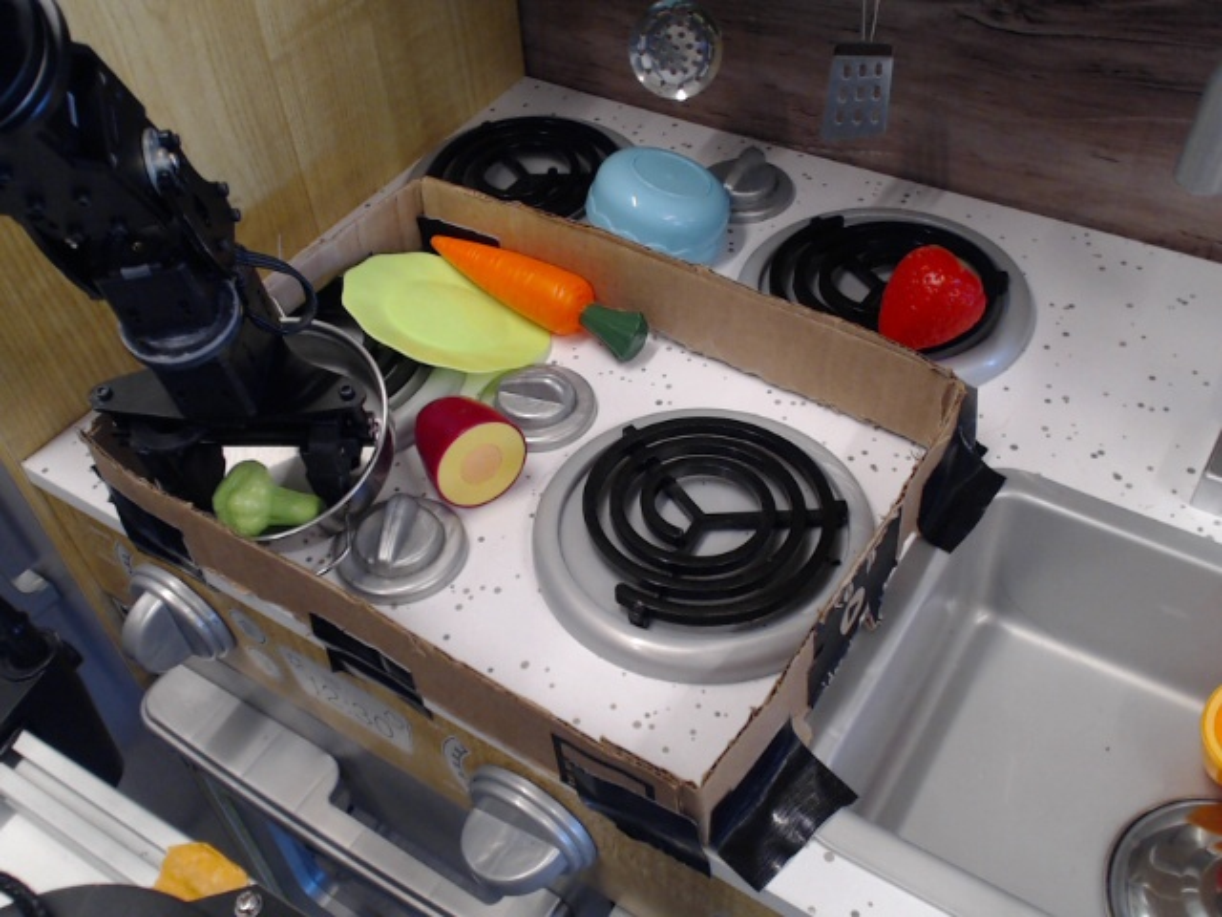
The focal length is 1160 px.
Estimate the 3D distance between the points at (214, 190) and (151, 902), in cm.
21.8
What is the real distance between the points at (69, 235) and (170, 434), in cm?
12.0
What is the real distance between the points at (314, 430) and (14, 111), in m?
0.19
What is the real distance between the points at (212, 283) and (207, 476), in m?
0.12
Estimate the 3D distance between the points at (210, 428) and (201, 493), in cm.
5.6
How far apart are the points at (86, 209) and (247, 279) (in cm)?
9.5
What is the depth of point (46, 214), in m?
0.31
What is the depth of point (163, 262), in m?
0.35
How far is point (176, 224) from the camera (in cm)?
36.3
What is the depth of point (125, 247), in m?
0.36
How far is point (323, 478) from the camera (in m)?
0.44
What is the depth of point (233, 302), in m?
0.39
